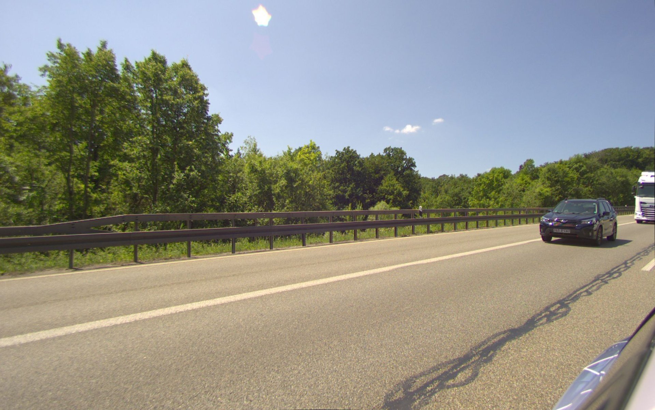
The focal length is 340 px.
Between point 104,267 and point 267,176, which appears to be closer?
point 104,267

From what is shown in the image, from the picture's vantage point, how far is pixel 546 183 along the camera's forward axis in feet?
159

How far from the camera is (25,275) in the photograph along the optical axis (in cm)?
689

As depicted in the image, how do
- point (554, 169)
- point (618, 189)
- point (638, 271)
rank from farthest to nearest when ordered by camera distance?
point (618, 189) > point (554, 169) > point (638, 271)

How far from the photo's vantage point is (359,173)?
7135 cm

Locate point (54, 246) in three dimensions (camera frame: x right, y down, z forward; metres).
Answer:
(-5.72, 0.94, 7.22)

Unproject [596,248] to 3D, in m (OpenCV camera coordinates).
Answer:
(9.07, 1.52, 11.23)

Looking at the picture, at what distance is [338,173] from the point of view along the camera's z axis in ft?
239

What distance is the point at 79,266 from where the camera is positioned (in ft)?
26.4

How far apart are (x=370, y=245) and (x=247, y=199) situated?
14100 mm

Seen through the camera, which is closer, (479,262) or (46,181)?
(479,262)

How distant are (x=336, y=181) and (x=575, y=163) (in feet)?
139

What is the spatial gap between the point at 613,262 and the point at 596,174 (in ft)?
220

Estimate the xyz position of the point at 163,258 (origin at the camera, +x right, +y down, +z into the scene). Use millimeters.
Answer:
(-4253, 1477, 8999)

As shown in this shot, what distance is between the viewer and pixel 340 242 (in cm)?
1287

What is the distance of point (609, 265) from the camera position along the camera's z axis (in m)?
8.24

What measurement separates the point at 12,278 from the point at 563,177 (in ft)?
188

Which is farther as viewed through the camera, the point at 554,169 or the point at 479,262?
the point at 554,169

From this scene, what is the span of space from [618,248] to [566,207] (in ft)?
11.5

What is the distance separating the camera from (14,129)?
1465 cm

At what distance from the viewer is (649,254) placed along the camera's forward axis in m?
9.85

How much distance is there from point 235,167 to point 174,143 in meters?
6.49

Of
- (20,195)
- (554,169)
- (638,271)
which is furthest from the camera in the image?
(554,169)
